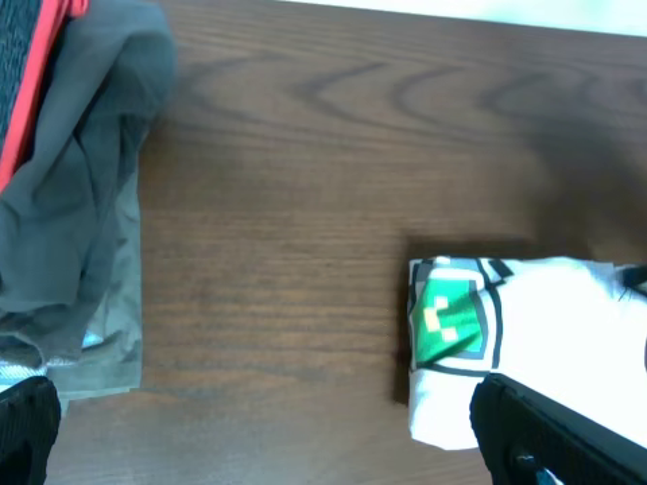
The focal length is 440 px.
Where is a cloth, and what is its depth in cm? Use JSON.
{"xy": [538, 321], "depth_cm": 31.6}
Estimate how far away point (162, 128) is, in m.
0.357
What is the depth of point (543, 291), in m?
0.323
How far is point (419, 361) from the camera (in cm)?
31.4
